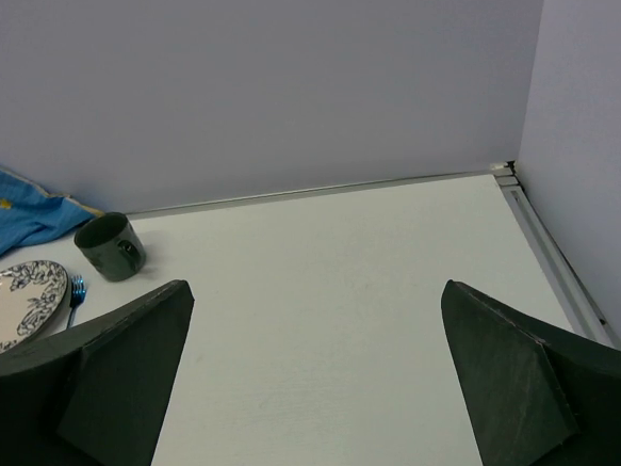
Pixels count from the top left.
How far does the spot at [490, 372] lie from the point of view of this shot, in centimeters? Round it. It's 10 cm away.
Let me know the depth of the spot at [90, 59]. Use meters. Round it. The camera is 0.67 m from the spot at [90, 59].
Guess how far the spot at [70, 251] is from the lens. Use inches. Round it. Close to 32 in.
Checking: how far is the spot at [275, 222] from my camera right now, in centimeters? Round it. Maybe 76 cm.
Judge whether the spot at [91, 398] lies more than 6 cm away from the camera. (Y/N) Y
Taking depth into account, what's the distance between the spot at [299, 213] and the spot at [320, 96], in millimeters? About 207 mm.
